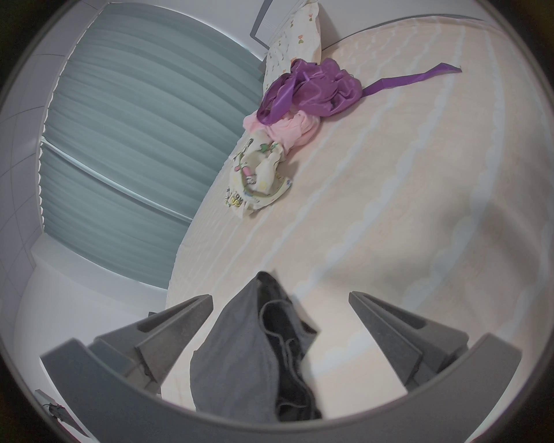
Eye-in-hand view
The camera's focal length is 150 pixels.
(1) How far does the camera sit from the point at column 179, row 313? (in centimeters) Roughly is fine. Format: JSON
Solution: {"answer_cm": 6}
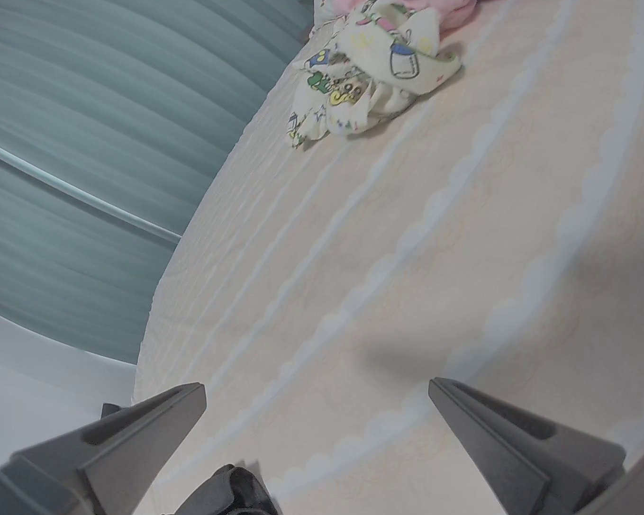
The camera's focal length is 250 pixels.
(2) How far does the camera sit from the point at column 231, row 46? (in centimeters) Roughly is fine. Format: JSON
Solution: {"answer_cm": 102}
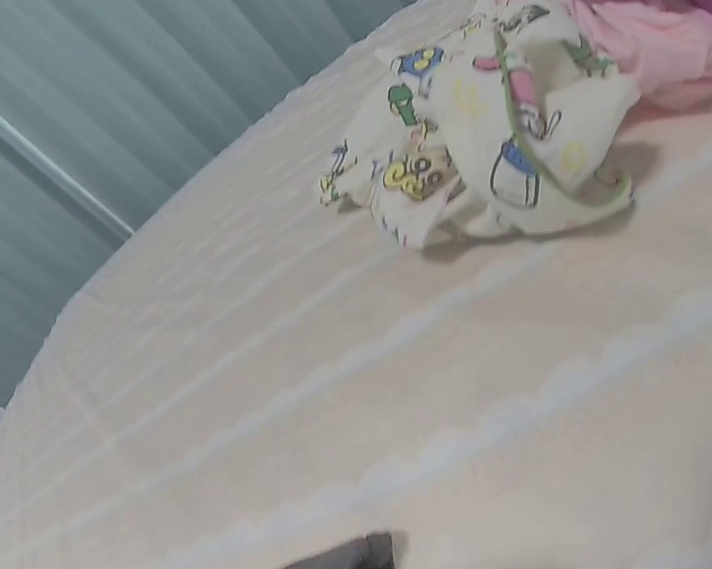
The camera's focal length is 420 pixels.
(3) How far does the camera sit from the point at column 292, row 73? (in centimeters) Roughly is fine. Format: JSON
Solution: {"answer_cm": 136}
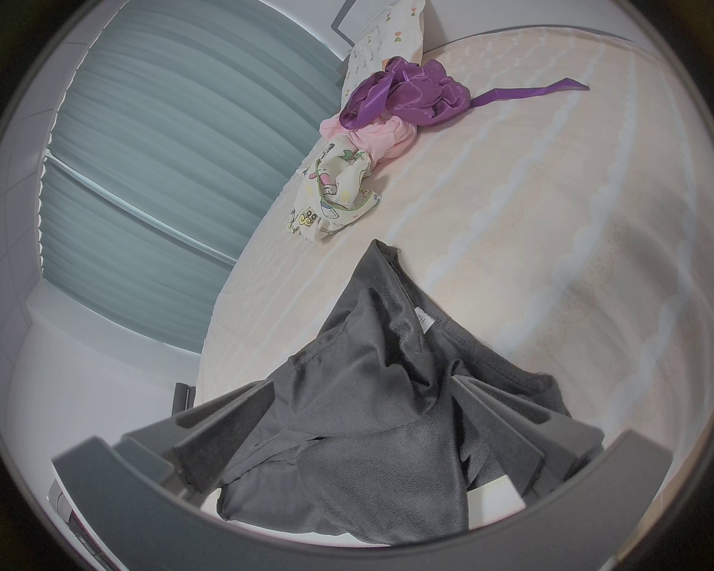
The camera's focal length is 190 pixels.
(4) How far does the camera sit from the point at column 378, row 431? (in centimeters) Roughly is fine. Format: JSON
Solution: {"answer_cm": 11}
